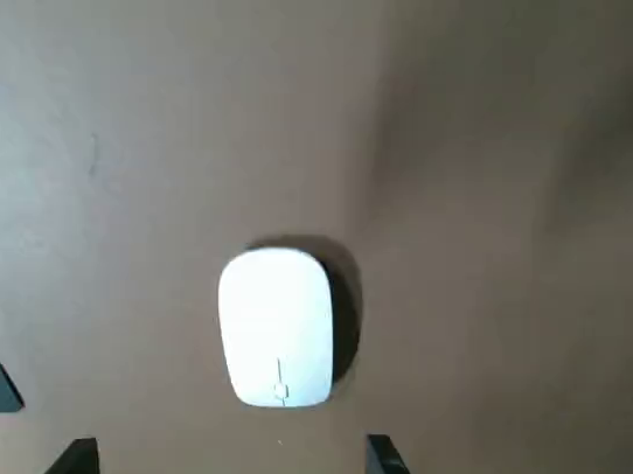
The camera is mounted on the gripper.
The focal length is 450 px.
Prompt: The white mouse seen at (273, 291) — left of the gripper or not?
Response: No

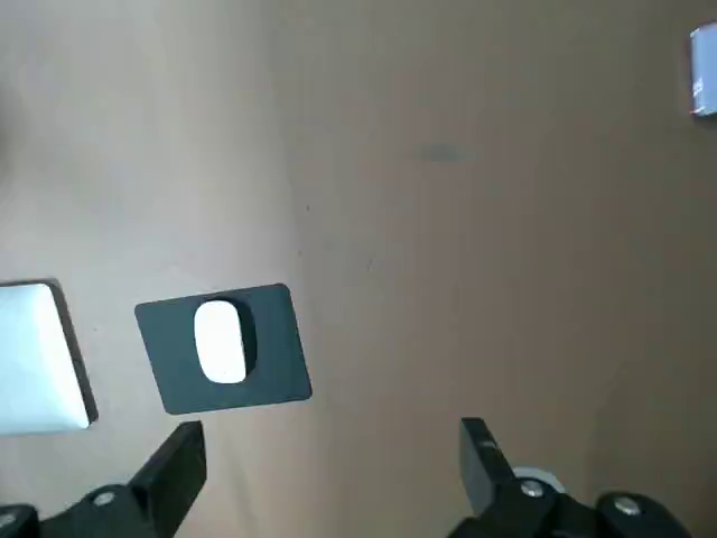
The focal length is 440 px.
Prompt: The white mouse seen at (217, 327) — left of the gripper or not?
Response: Yes

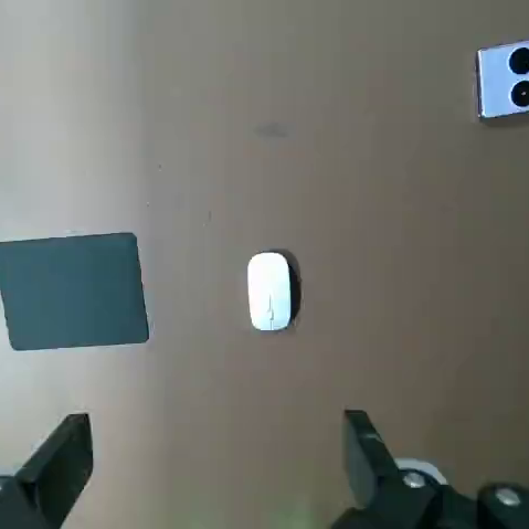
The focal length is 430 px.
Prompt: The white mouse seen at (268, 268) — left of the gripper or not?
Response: No

